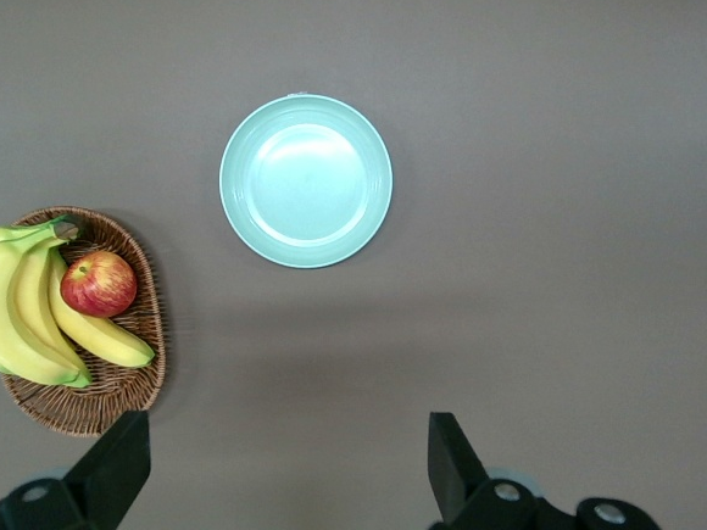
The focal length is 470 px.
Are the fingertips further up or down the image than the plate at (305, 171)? down
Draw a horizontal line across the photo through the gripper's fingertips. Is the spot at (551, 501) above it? no
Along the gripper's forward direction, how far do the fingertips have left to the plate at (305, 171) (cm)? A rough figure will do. about 41cm
